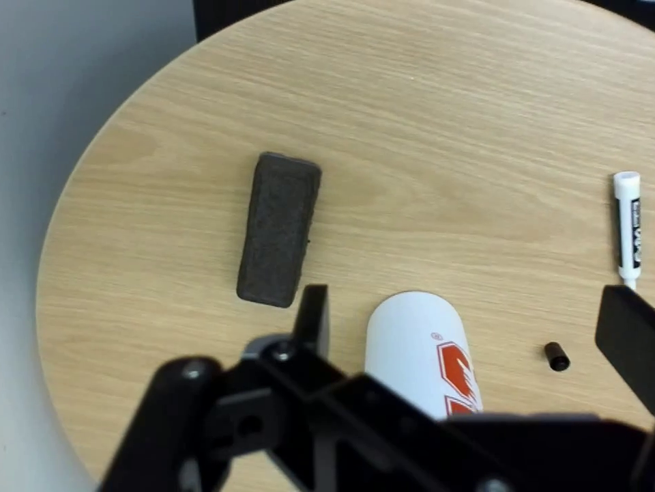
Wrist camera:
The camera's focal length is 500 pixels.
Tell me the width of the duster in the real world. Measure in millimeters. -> 51 mm.
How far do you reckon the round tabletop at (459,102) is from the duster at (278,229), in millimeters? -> 174 mm.
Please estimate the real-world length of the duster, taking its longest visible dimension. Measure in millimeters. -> 129 mm.
